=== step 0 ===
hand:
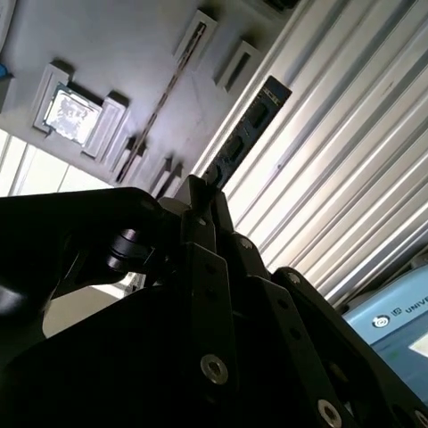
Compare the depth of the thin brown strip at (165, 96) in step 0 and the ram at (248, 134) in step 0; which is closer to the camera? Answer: ram
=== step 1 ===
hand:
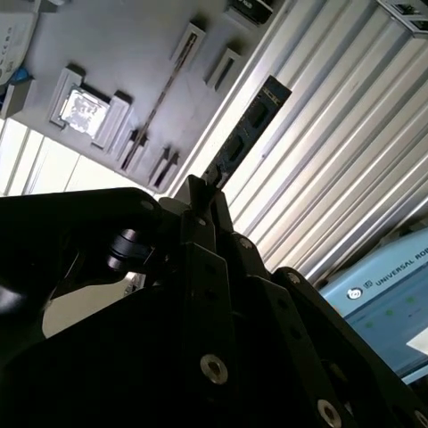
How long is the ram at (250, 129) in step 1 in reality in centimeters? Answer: 4.1
